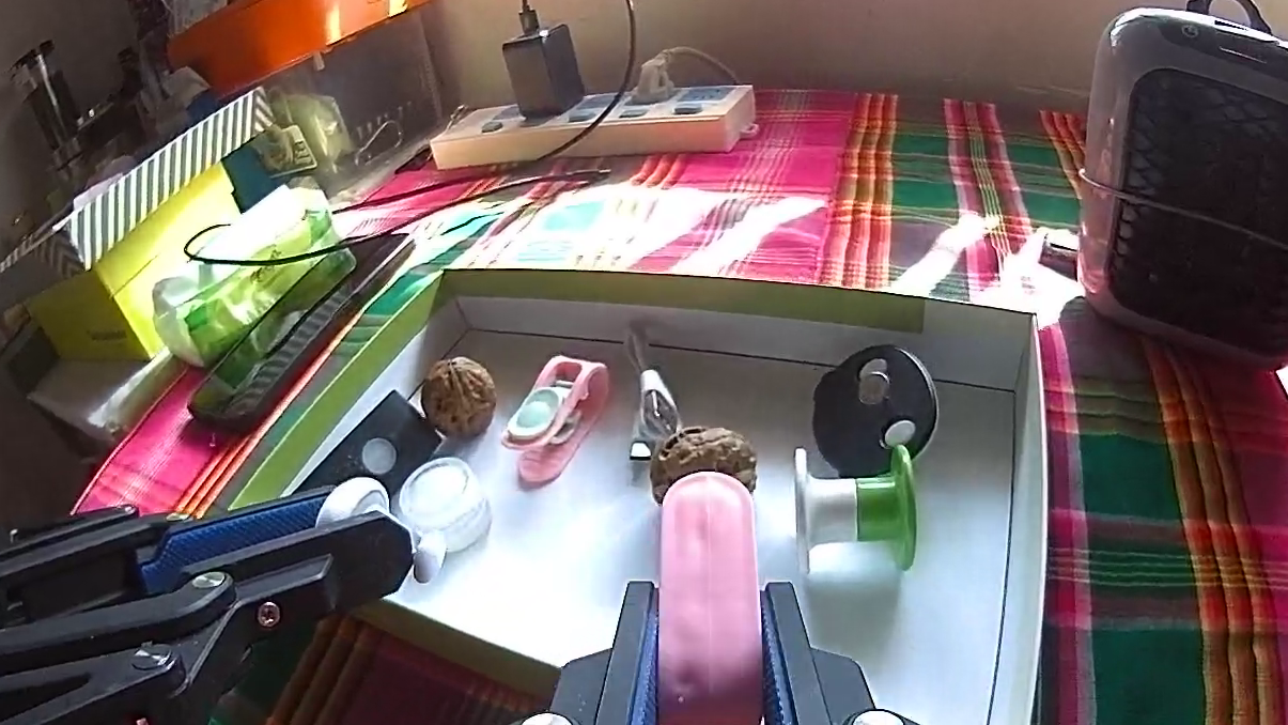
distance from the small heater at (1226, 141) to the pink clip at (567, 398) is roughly 25 centimeters
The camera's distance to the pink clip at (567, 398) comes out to 22 centimeters.
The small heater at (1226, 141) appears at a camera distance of 15 centimeters.
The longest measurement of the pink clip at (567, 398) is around 5 centimeters.
